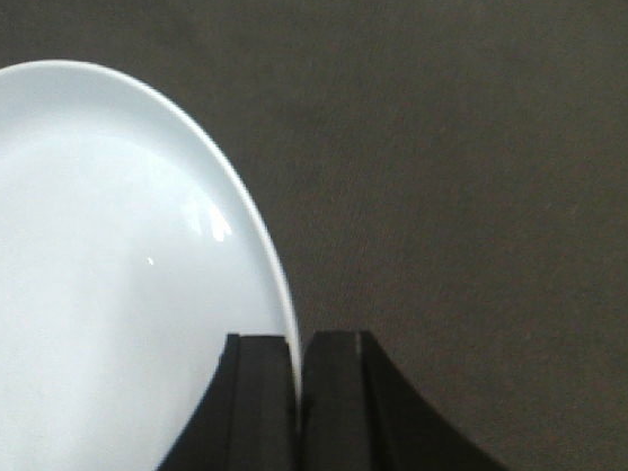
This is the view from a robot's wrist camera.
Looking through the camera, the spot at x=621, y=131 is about 21.2 inches away.
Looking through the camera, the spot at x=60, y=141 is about 7.0 inches away.
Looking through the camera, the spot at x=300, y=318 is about 14.4 inches away.
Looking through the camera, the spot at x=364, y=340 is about 4.3 inches away.
